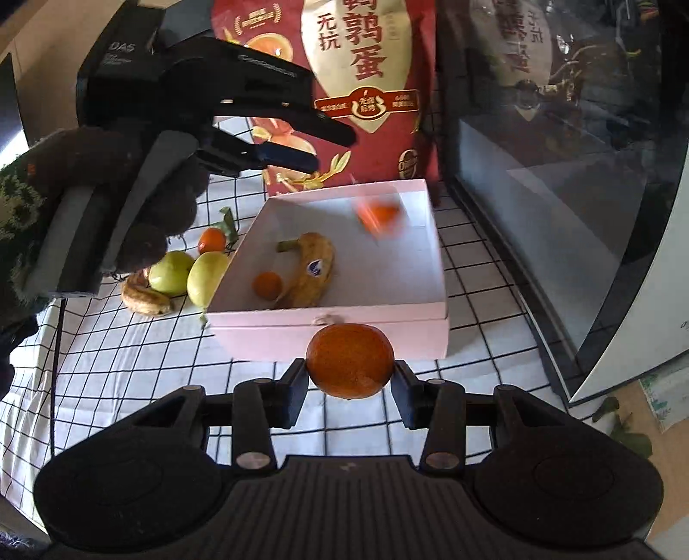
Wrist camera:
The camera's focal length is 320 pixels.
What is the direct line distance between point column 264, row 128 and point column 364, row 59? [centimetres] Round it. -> roughly 16 cm
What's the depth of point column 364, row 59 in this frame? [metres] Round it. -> roughly 0.28 m
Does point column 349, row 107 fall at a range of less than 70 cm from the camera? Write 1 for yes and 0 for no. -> 1
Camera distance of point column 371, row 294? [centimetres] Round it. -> roughly 31 cm
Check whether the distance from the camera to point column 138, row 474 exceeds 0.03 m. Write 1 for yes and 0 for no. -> 1
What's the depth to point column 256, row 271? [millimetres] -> roughly 335 mm
